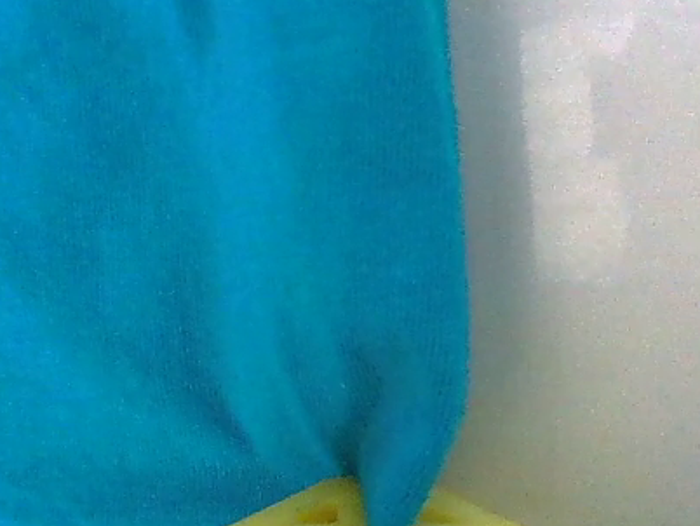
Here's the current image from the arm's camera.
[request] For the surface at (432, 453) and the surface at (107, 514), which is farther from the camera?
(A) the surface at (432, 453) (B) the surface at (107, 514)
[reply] B
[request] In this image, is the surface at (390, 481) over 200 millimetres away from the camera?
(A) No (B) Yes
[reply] A
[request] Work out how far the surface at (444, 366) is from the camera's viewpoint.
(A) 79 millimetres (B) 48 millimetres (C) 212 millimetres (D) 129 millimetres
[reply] A
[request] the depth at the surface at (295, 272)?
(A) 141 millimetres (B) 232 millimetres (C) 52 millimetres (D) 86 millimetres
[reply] D
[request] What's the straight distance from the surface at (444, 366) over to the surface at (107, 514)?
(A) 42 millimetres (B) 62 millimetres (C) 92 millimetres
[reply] B
